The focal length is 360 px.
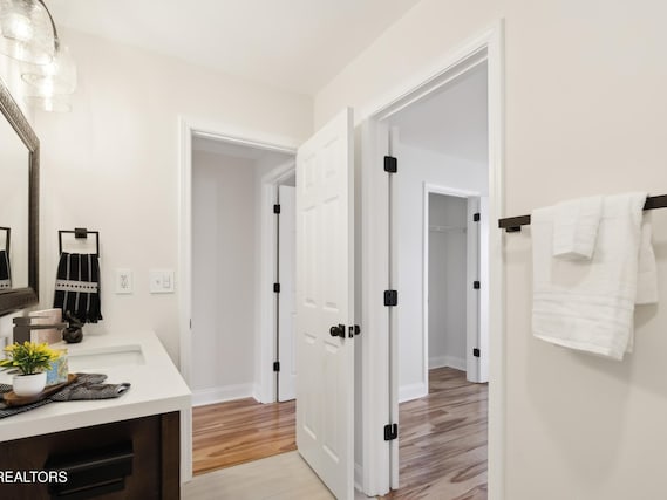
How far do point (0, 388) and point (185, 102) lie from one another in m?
1.76

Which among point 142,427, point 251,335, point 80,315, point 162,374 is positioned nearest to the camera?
point 142,427

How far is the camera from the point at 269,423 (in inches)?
114

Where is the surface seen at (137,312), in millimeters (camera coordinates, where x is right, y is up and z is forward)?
(-1090, -346, 2031)

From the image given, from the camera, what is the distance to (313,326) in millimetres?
2183

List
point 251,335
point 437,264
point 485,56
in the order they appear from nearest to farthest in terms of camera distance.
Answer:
point 485,56, point 251,335, point 437,264

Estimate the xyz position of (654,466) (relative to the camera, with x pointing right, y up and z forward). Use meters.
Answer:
(0.80, -0.54, 0.89)

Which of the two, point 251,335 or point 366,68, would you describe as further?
point 251,335

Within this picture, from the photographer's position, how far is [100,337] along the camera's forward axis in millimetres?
1855

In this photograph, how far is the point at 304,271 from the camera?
2.31m

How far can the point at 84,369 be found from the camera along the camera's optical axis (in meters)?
1.49

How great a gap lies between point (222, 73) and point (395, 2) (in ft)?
3.86

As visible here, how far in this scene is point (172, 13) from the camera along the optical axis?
177cm

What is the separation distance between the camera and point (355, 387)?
6.75ft

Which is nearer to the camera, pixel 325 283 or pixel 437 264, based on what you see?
pixel 325 283

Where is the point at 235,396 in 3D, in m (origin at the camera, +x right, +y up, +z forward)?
(-0.93, -1.38, 3.43)

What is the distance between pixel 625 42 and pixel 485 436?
2.66 meters

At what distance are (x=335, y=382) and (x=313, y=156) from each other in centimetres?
131

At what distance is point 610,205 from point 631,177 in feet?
0.41

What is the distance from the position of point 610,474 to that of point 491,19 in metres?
1.51

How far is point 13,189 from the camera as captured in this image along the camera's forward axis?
4.53 feet

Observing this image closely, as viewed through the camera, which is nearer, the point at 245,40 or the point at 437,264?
the point at 245,40

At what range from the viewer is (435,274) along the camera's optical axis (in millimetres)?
4735
